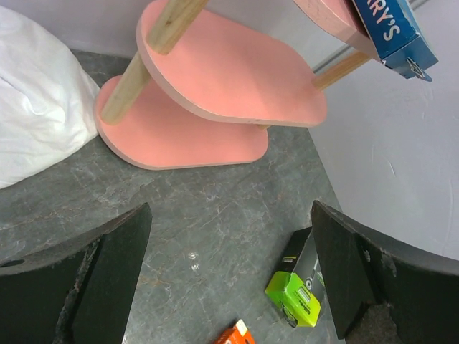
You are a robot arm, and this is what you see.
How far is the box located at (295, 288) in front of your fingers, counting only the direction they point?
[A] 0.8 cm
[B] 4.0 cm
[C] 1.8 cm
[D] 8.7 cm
D
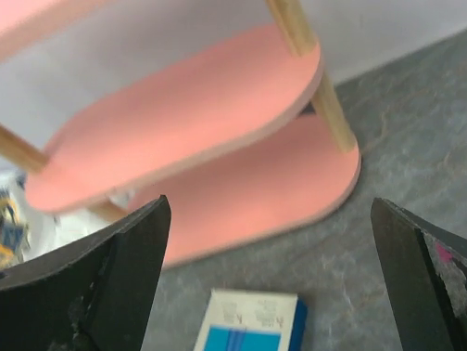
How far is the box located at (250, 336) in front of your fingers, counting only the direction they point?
2.3 cm.
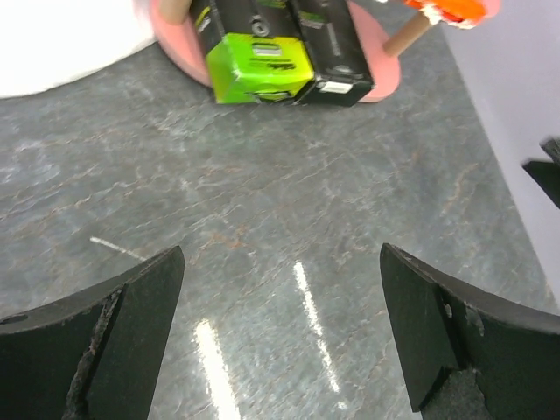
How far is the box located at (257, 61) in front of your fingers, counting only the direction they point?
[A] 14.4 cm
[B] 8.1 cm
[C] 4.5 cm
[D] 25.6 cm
D
